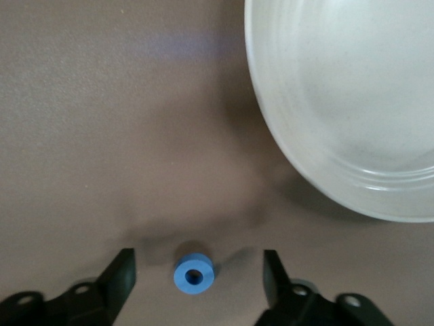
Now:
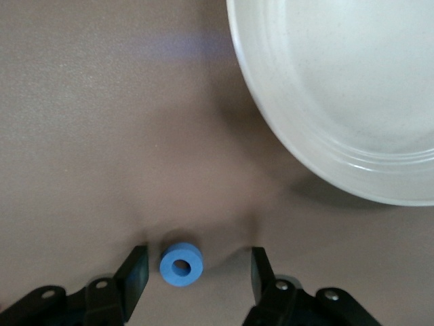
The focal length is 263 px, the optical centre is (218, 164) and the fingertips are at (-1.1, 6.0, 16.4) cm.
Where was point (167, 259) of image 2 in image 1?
[181, 269]
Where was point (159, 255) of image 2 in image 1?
[172, 265]
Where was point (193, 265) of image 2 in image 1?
[205, 275]
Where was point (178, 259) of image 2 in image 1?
[191, 269]
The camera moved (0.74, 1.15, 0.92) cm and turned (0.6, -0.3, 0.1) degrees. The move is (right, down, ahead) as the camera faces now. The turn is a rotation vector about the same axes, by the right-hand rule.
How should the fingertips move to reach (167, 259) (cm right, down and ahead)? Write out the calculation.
Same point in image 1: (181, 269)
Lens distortion: small
Without the rotation = (181, 269) rotated by (-0.6, 0.3, -0.1) degrees = (182, 272)
Disparity in x = 182 - 167 = 15 px
Pixels from centre = 182 - 218 = -36 px
Depth = (focal length · move right - pixels from centre · move ahead) / disparity = (263 · 0.74 - (-36) · 0.92) / 15 = (194.62 - (-33.12)) / 15 = 227.74 / 15 = 15.2 cm
Right of the camera = (x - centre x) · depth / focal length = (167 - 218) · 15.2 / 263 = -2.9 cm
Down from the camera = (y - centre y) · depth / focal length = (259 - 164) · 15.2 / 263 = 5.5 cm
Offset = (right, down, depth) - fingertips = (-2.9, 5.5, 15.2) - (-1.1, 6.0, 16.4) = (-1.8, -0.5, -1.2) cm
Between the fingers? yes
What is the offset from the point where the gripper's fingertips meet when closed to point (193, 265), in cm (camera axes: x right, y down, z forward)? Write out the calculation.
Same point in image 1: (205, 275)
Lens distortion: small
Without the rotation = (205, 275) rotated by (-0.6, 0.3, -0.1) degrees = (207, 278)
Disparity in x = 207 - 193 = 14 px
Pixels from centre = 207 - 218 = -11 px
Depth = (focal length · move right - pixels from centre · move ahead) / disparity = (263 · 0.74 - (-11) · 0.92) / 14 = (194.62 - (-10.12)) / 14 = 204.74 / 14 = 14.6 cm
Right of the camera = (x - centre x) · depth / focal length = (193 - 218) · 14.6 / 263 = -1.4 cm
Down from the camera = (y - centre y) · depth / focal length = (265 - 164) · 14.6 / 263 = 5.6 cm
Offset = (right, down, depth) - fingertips = (-1.4, 5.6, 14.6) - (-1.1, 6.0, 16.4) = (-0.3, -0.4, -1.8) cm
Between the fingers? yes
